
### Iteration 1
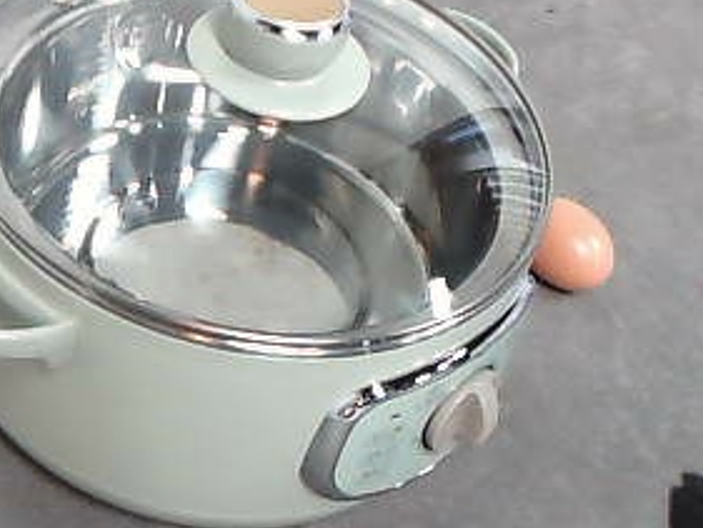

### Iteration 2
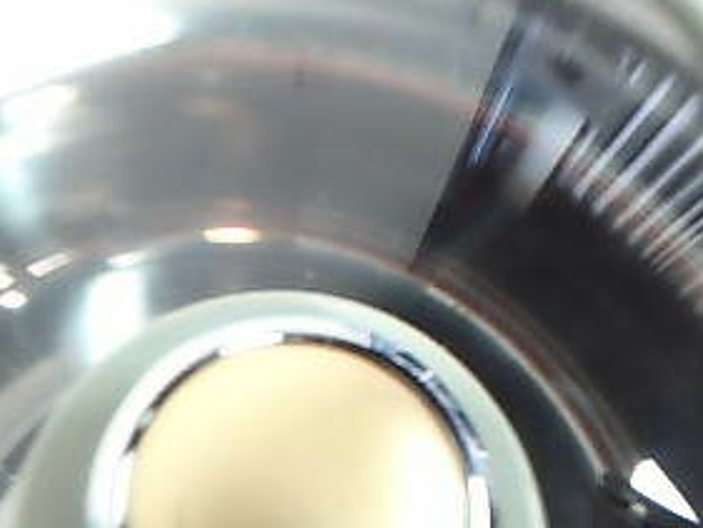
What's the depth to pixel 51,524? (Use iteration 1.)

45.9 centimetres

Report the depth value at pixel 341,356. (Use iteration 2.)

13.9 centimetres

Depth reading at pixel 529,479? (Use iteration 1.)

53.3 centimetres

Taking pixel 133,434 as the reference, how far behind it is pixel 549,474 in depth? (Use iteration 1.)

13.3 centimetres

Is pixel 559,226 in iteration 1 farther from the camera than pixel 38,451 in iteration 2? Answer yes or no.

Yes

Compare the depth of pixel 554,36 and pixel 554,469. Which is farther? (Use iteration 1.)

Pixel 554,36

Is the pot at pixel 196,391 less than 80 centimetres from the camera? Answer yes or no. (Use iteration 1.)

Yes

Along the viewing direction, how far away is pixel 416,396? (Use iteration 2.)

13.9 centimetres

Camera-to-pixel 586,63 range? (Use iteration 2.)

23.1 centimetres

